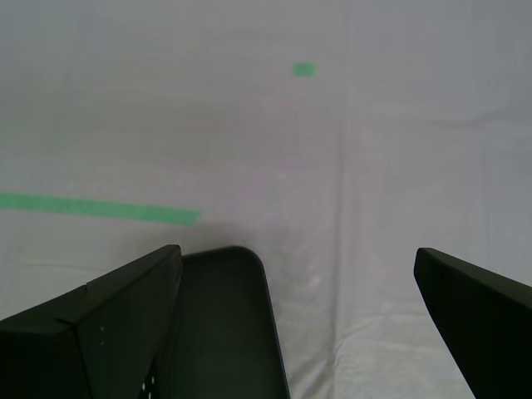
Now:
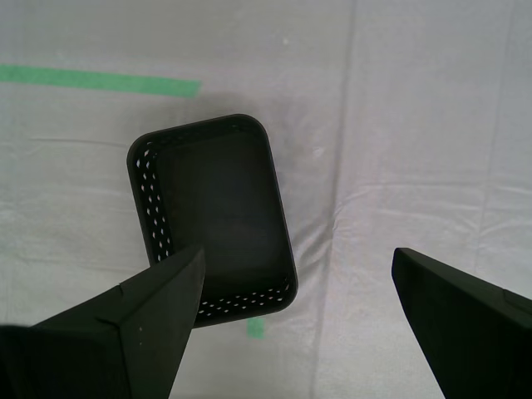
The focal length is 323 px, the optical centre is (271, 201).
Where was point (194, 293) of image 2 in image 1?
on the gripper
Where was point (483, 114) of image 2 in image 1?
[474, 242]
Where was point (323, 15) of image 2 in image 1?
[315, 154]
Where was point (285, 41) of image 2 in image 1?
[280, 176]
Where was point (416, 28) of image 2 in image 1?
[399, 165]
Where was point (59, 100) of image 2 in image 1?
[61, 227]
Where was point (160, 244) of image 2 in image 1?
[143, 386]
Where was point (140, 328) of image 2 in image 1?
on the gripper
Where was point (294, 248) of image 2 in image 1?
[292, 387]
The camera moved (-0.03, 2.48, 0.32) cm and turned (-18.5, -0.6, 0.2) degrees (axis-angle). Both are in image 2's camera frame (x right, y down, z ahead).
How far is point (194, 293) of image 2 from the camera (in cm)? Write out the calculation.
Match in image 1: it moves with the camera, so can't triangulate
Estimated depth ~ 9.5 cm
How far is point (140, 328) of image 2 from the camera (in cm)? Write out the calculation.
Match in image 1: it moves with the camera, so can't triangulate
Estimated depth ~ 6.5 cm
